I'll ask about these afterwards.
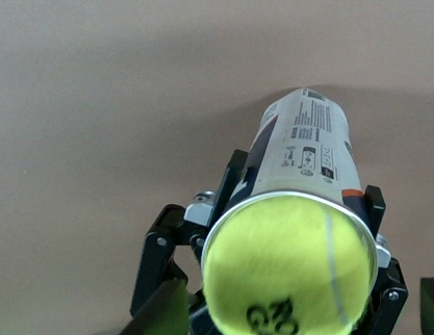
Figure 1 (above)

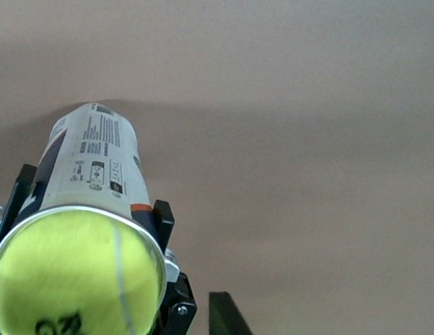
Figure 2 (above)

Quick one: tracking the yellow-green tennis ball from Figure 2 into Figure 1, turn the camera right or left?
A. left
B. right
B
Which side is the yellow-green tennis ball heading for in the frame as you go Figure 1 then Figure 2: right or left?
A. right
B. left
B
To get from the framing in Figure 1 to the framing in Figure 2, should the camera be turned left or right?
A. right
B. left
A
